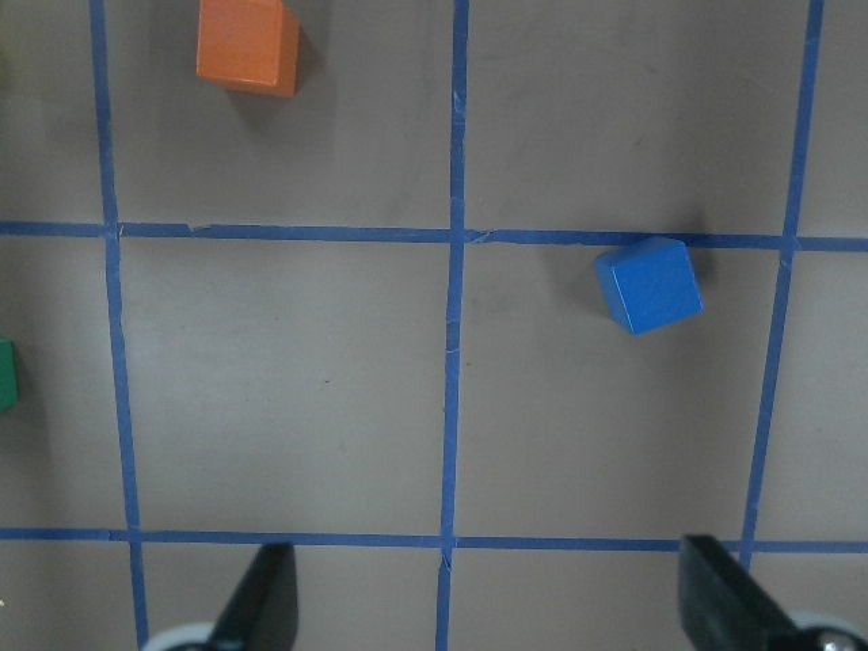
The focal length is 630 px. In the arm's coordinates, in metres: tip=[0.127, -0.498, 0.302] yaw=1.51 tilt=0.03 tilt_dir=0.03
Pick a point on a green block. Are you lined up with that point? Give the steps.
Green block: pixel (7, 351)
Spot straight below the gripper: (453, 346)
Error right in the image ≈ -0.326 m
Error up in the image ≈ 0.005 m
Image right, in the arm's axes = (cos(yaw), sin(yaw)) = (cos(1.51), sin(1.51)) = (0.061, 0.998)
Image up, in the arm's axes = (-sin(yaw), cos(yaw)) = (-0.998, 0.061)
Move = error right × image right + error up × image up = -0.326 × (0.061, 0.998) + 0.005 × (-0.998, 0.061) = (-0.025, -0.325) m
New position = tip + move = (0.127, -0.498) + (-0.025, -0.325) = (0.102, -0.823) m
Distance to move = √((-0.025)² + (-0.325)²) = 0.326 m
Lined up (within 0.02 m)? 0.326 ≥ 0.02, so no
